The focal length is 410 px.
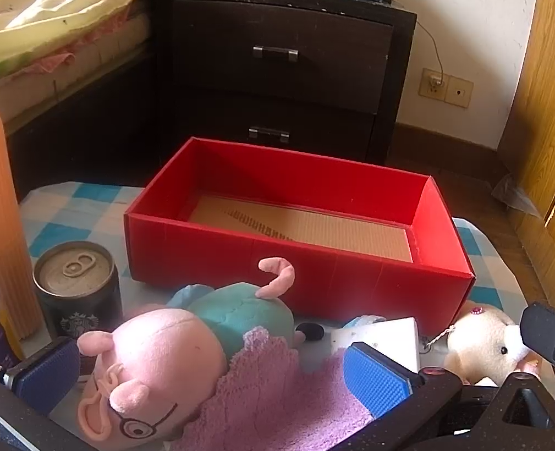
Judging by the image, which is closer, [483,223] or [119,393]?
[119,393]

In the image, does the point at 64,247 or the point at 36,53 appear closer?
the point at 64,247

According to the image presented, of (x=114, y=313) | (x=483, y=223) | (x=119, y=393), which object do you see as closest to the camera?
(x=119, y=393)

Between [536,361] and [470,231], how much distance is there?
0.233m

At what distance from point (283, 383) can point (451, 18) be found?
47.14 inches

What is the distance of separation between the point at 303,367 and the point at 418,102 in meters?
1.111

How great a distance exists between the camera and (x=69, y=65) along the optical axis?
542 mm

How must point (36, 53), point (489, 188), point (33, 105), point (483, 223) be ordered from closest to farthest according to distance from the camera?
point (36, 53) < point (33, 105) < point (483, 223) < point (489, 188)

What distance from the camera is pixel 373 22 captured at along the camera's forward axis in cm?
73.5

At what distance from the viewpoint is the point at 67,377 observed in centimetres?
11.0

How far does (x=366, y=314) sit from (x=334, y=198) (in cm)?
18.2

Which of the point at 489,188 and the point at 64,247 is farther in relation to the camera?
the point at 489,188

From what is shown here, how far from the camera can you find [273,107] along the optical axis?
2.874ft

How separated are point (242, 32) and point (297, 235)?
0.539 metres

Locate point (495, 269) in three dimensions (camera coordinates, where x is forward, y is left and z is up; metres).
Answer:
(0.439, -0.262, -0.048)

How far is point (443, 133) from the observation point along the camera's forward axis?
124.4 centimetres

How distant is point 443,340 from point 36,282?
1.073 ft

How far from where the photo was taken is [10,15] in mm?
510

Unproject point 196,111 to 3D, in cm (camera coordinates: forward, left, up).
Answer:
(90.7, 18.1, 26.2)

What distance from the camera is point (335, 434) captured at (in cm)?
22.1

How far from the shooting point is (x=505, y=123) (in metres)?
1.178

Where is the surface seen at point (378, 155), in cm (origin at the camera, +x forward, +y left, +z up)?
(90.7, -23.0, 15.7)

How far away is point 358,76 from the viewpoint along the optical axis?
802mm
